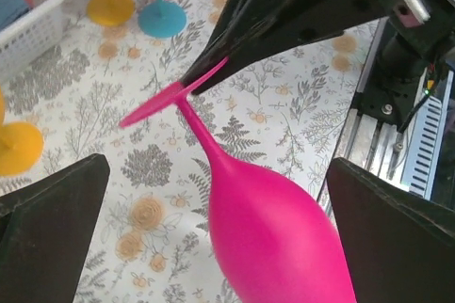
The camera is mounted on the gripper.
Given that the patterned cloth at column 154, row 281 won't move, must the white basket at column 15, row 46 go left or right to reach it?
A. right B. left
A. right
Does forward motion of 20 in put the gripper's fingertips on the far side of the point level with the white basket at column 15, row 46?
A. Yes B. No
A. Yes
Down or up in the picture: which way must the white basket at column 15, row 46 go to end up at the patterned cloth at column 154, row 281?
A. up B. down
B. down
